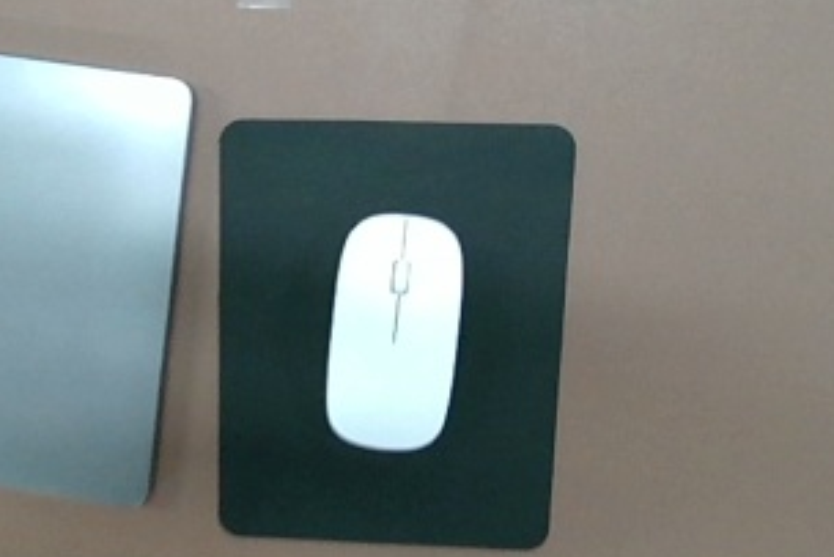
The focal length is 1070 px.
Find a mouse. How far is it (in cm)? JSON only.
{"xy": [401, 264], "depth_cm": 50.2}
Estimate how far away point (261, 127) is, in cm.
49.5
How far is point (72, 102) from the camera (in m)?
0.492
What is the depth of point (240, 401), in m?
0.524
